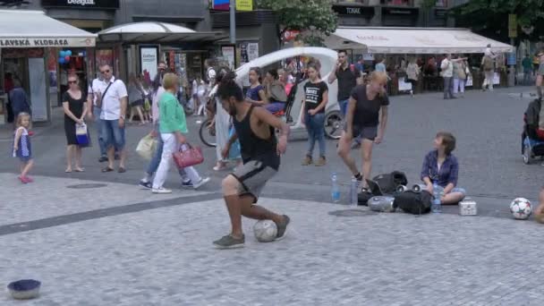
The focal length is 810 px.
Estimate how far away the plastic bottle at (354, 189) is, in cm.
974.2
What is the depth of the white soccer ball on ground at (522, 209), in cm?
860.2
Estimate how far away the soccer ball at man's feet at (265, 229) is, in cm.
767.6
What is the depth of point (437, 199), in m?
9.141
